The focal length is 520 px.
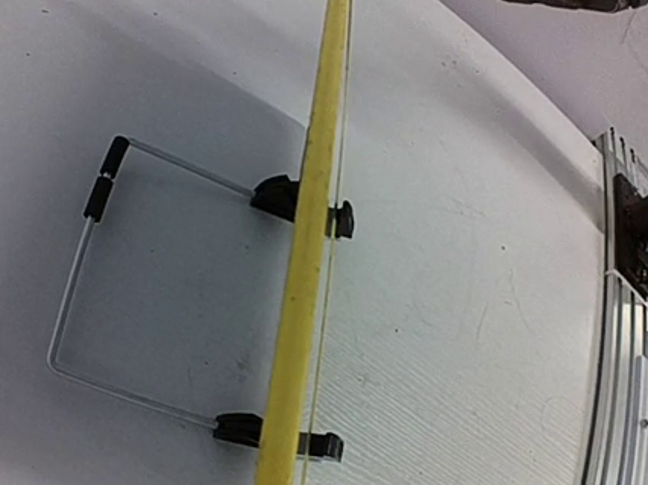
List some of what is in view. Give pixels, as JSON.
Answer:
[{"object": "wire stand", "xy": [128, 279]}]

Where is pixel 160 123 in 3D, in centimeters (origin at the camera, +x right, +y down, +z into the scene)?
(-11.4, -8.4, 34.2)

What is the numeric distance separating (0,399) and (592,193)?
0.697 metres

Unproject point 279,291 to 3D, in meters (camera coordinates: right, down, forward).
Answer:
(-0.028, 0.032, 0.330)

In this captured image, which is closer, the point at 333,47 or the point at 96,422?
the point at 333,47

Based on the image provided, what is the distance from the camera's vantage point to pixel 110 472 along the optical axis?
229 mm

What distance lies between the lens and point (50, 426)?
0.224 meters

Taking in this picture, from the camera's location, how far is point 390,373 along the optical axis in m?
0.344

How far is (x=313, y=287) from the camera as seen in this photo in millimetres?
90

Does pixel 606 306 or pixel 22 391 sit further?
pixel 606 306

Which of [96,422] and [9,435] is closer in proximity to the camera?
[9,435]

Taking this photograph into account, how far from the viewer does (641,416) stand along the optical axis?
461 millimetres

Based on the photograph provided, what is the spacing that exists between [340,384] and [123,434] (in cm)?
14.0

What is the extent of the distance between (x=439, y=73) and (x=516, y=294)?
10.61 inches

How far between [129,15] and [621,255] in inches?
23.59

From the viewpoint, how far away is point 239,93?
392 mm

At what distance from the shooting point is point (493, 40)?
717mm

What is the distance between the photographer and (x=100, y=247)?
0.923 feet
